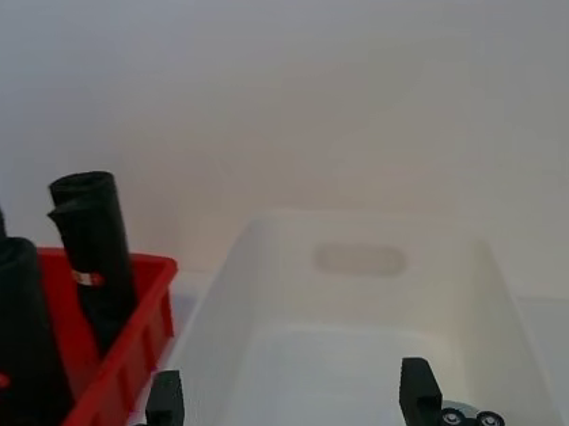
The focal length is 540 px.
Tell me the distance between point [488, 385] and point [216, 202]. (Unit: centimeters)

roughly 30.9 centimetres

Which one is farther, camera-wise: point [245, 277] or point [488, 385]?

The more distant is point [245, 277].

Check the photo: how much farther is point [216, 202] than point [397, 88] in centimeters?

About 8.6 centimetres.

From the camera, how far is point [391, 168] in centimeters?

Point [391, 168] sits about 50.1 centimetres away.

